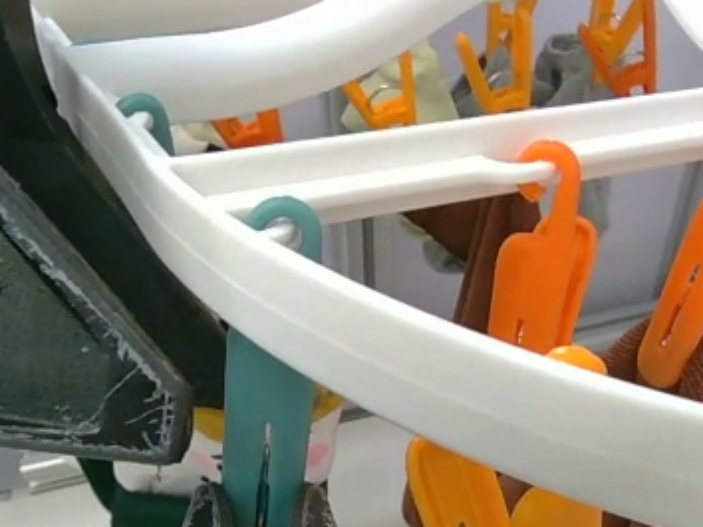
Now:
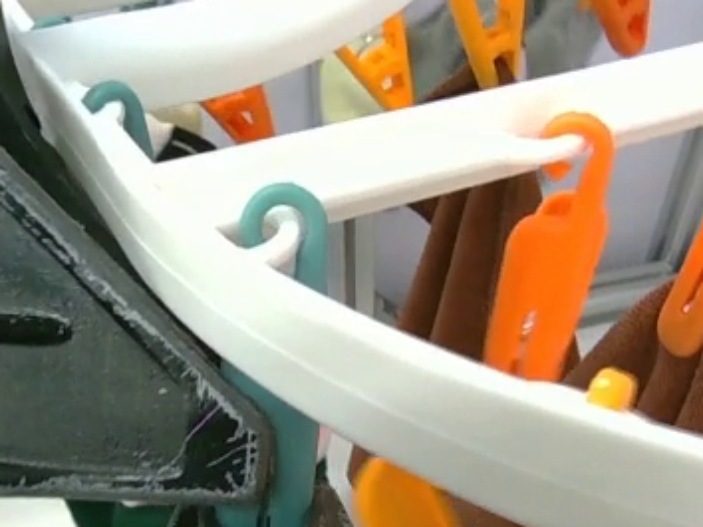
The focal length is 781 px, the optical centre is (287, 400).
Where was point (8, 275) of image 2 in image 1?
moved
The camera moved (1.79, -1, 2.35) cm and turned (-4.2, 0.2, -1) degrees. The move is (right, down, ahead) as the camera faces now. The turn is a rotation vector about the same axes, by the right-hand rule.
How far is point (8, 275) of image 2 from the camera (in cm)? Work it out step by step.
In image 1: it moved, so can't triangulate
Depth ≈ 10.3 cm
